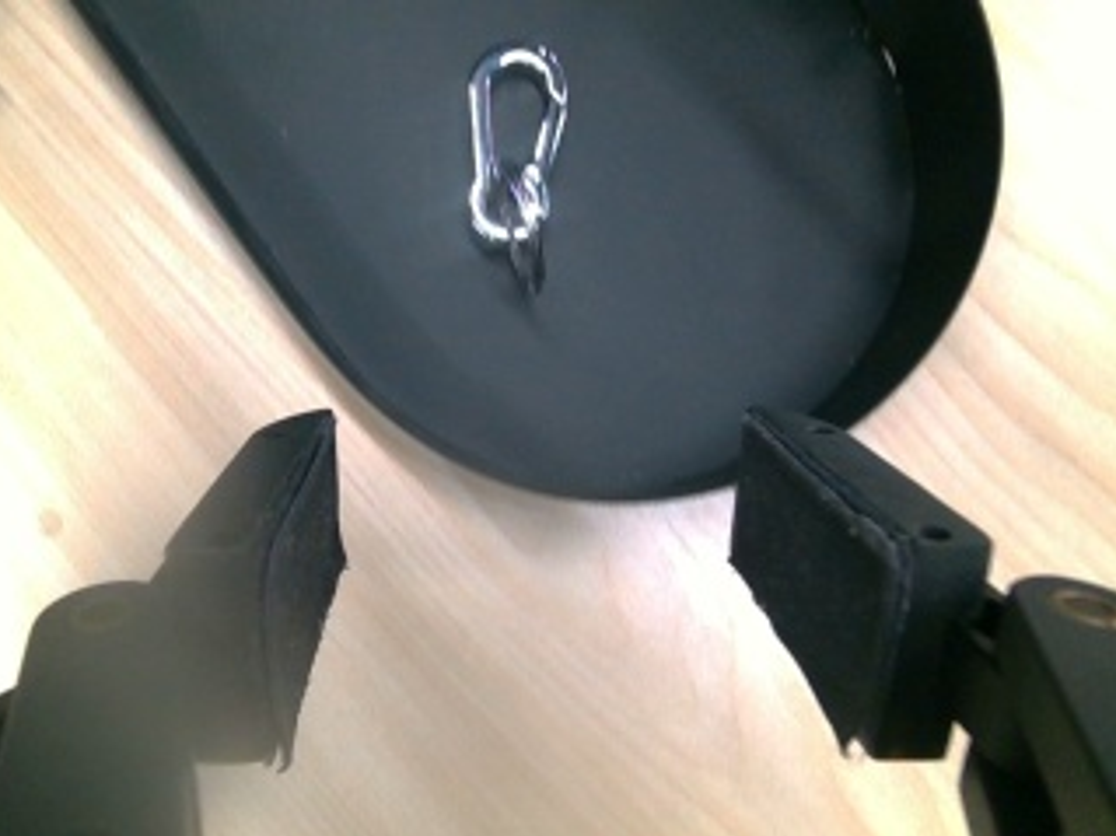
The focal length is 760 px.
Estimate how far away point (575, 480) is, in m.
0.179
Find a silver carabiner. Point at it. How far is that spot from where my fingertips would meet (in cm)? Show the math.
Where the fingertips would meet: at (531, 463), depth ~ 11.2 cm
Silver carabiner: at (512, 187), depth ~ 18.2 cm
Ahead = object depth - fingertip depth = 18.2 - 11.2 = 7.0 cm
Right of the fingertips ~ 0.1 cm
Down from the fingertips ~ -6.2 cm
Straight-line distance = sqrt(ahead**2 + right**2 + down**2) = sqrt(7.0**2 + 0.1**2 + (-6.2)**2) = 9.4 cm
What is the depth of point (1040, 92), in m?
0.184
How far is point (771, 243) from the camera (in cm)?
18.2
